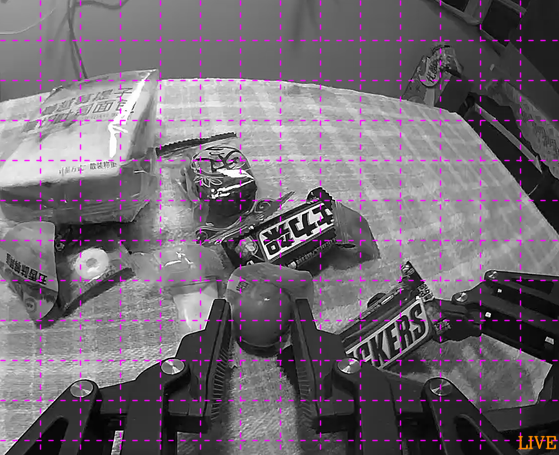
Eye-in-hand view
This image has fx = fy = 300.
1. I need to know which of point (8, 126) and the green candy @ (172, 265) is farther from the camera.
point (8, 126)
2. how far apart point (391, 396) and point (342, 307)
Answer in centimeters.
8.7
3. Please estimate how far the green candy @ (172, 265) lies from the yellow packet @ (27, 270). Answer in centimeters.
6.9
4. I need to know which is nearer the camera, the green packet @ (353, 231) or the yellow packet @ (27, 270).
yellow packet
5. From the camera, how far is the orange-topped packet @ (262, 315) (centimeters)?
11.4
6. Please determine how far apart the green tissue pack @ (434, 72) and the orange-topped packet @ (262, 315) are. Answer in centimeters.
90.2
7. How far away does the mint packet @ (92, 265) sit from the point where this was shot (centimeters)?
12.3
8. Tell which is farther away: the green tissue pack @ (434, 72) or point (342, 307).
green tissue pack @ (434, 72)
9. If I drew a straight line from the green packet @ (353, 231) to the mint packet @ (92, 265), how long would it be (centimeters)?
13.6
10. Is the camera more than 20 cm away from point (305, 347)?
nope
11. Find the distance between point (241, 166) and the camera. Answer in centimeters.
15.5
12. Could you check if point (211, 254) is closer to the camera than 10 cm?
nope
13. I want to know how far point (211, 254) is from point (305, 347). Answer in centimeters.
6.6
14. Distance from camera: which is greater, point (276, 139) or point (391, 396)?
point (276, 139)
